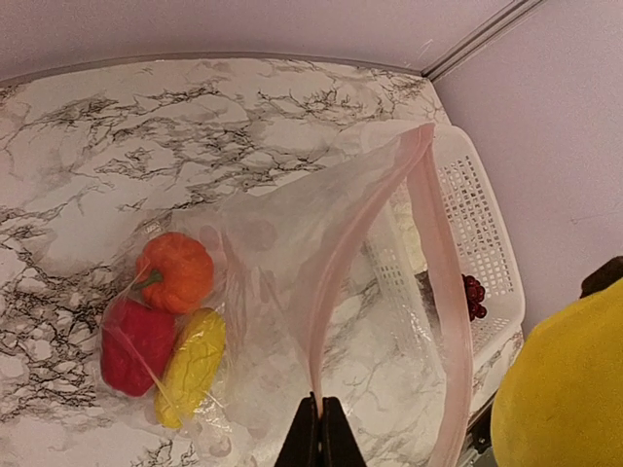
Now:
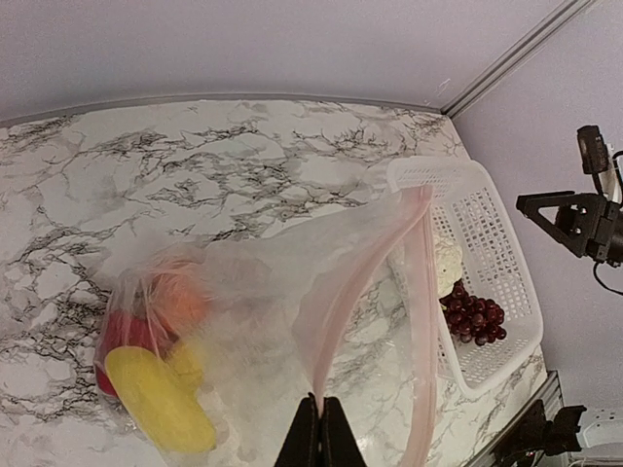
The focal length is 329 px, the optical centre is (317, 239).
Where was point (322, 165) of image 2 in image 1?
[289, 129]
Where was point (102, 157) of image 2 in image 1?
[48, 128]
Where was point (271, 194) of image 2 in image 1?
[231, 161]
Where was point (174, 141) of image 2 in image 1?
[126, 106]
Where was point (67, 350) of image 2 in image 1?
[18, 345]
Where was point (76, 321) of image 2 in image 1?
[24, 312]
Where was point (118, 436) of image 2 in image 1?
[77, 433]
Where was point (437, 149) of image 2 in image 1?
[416, 113]
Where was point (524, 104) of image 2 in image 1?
[511, 70]
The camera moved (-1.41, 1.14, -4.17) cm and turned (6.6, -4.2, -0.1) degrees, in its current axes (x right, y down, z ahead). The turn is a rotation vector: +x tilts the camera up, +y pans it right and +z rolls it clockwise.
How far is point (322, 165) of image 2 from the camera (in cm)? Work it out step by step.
Same point in image 1: (289, 129)
Lens distortion: small
Corrected for the turn = (289, 129) rotated by (-6.6, 4.2, 0.1) degrees = (314, 170)
Shift in x = 314 - 322 = -8 px, too small to triangulate
Depth by eye ≈ 51.7 cm
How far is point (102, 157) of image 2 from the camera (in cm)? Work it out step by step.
Same point in image 1: (48, 128)
Lens distortion: too large to triangulate
Depth by eye ≈ 36.9 cm
